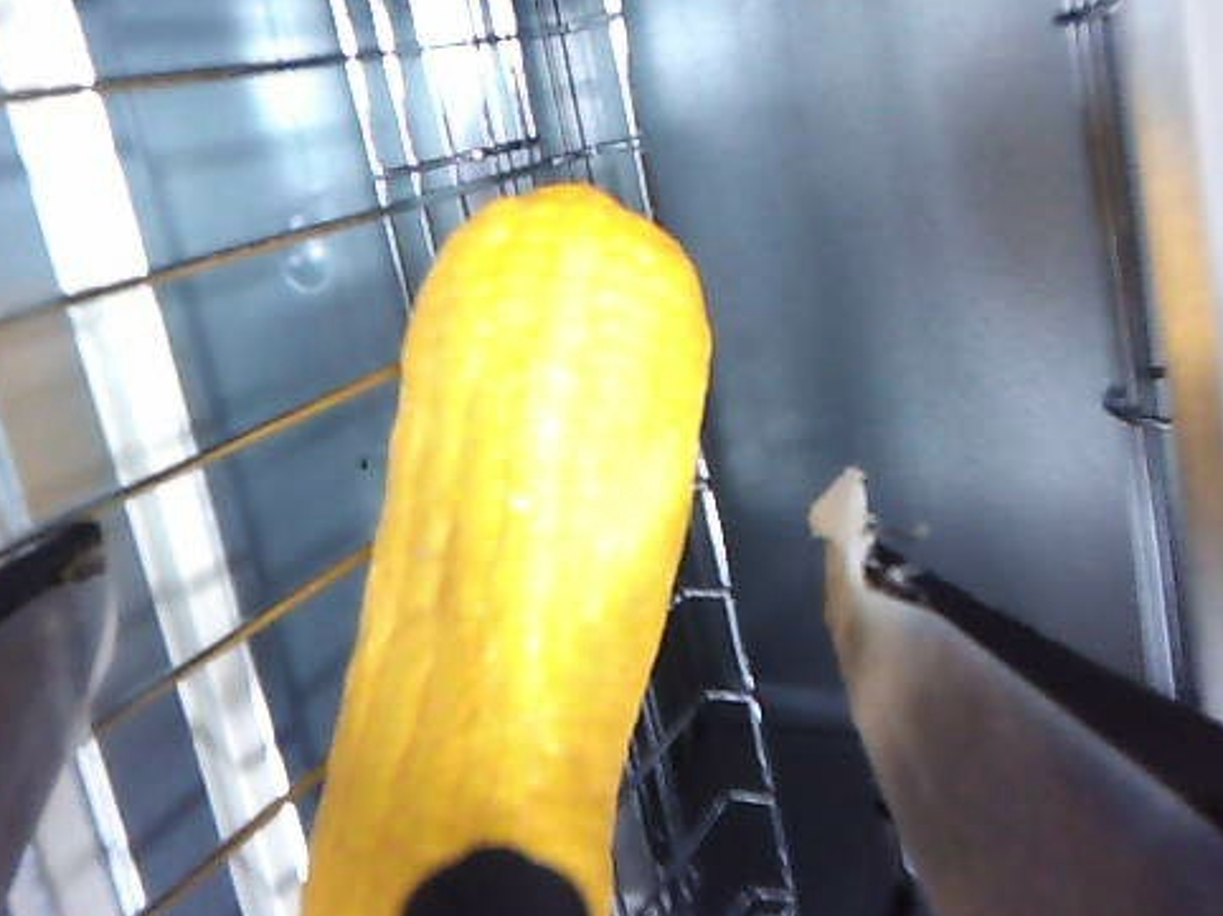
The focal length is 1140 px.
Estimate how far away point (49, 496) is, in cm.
18.7
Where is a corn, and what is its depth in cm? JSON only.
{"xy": [536, 544], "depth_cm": 14.3}
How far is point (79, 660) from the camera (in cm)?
11.7
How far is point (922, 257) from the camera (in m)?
0.287
